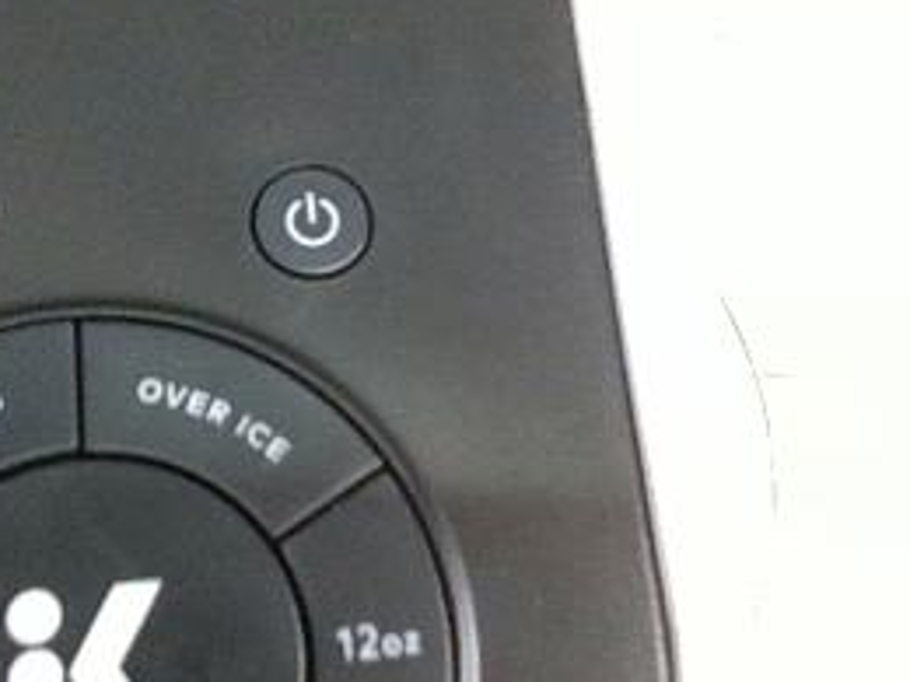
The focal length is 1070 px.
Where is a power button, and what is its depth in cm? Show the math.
Position in the image: (313, 225)
Opposite edges: (253, 222), (369, 222)
Span in the image = 369 - 253 = 116 px
True span ~ 1.2 cm
Depth = focal length * true span / span in the image = 1070 * 1.2 / 116 = 11.1 cm
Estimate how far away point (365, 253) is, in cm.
10.8
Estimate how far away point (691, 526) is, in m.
0.424
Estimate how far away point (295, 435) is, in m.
0.103
